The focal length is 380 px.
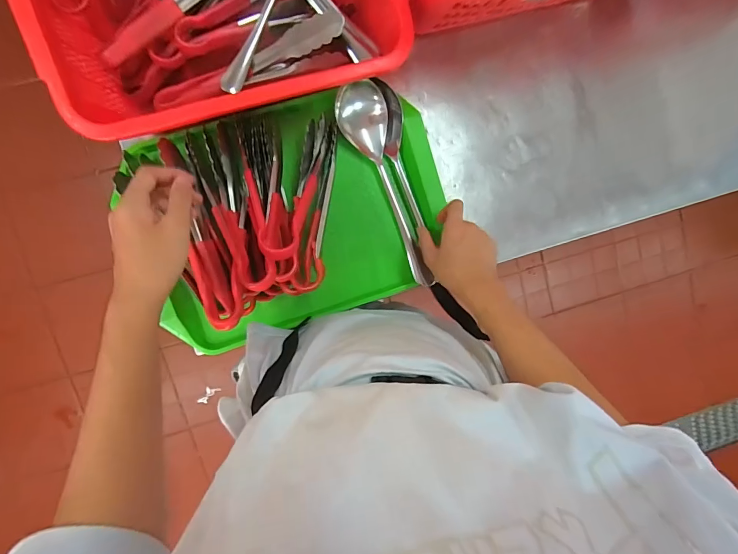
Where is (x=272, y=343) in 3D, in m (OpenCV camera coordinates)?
(-0.120, 0.082, 0.474)

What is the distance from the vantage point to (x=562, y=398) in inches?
11.14

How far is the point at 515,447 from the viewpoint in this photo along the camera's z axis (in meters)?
0.273

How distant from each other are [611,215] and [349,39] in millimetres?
471

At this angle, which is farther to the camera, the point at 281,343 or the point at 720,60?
the point at 720,60

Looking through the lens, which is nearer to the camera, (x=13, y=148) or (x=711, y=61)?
(x=711, y=61)

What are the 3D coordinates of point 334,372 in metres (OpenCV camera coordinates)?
(-0.032, 0.089, 0.353)

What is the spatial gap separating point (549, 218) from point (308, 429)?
0.508 meters

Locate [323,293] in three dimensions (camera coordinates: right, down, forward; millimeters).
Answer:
(-66, 24, 557)

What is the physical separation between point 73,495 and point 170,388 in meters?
1.123

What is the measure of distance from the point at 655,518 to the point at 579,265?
1.375 metres

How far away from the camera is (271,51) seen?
18.51 inches

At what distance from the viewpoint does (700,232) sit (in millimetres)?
1435

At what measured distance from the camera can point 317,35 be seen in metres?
0.466

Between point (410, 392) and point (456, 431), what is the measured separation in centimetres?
4.5

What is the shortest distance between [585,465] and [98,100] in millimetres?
610

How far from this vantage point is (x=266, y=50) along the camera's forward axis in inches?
18.46

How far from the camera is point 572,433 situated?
0.878 feet

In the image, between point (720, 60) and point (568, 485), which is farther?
point (720, 60)

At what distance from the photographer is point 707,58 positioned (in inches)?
24.32

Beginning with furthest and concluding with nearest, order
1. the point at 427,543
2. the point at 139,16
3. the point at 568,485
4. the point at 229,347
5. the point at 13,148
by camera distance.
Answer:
1. the point at 13,148
2. the point at 229,347
3. the point at 139,16
4. the point at 568,485
5. the point at 427,543

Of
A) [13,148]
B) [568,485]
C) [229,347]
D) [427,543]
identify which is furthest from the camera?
[13,148]

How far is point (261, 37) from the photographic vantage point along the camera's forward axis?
47.6 centimetres
